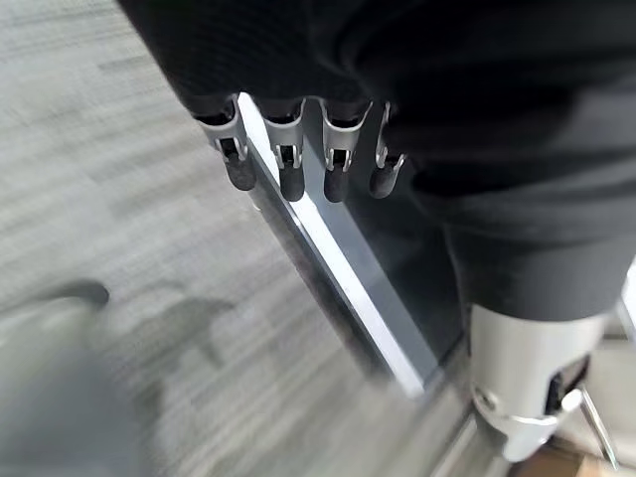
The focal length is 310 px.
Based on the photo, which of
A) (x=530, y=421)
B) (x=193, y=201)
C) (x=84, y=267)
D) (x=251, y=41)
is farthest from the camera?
(x=193, y=201)

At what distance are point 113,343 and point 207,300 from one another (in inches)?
5.80

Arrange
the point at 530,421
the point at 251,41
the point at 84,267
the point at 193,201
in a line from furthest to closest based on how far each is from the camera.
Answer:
1. the point at 193,201
2. the point at 84,267
3. the point at 530,421
4. the point at 251,41

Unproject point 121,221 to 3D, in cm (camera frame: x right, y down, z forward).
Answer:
(-33.2, -5.8, 51.0)

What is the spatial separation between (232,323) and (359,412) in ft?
1.066

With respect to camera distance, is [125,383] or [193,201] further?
[193,201]

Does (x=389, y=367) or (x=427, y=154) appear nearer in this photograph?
(x=427, y=154)

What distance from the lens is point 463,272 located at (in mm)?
75

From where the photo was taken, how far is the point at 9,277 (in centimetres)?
43.8

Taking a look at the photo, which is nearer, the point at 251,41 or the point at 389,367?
the point at 251,41

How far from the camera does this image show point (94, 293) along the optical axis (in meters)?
0.480

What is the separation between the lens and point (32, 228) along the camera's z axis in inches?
18.06

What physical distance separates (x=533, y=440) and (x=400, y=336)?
1.594 ft

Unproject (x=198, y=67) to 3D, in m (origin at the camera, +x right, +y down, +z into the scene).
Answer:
(-0.028, -0.042, 0.068)

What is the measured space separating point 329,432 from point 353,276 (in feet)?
1.057

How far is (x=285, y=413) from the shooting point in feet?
1.899

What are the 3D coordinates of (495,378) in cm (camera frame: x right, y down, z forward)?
(4.4, 3.2, 8.1)

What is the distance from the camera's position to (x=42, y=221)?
1.524 ft

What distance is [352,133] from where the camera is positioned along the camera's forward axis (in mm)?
134

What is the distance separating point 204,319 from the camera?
21.39 inches

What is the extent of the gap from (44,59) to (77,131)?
0.414ft

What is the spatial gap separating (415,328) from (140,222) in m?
0.515

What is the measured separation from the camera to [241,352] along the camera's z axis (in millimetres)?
562
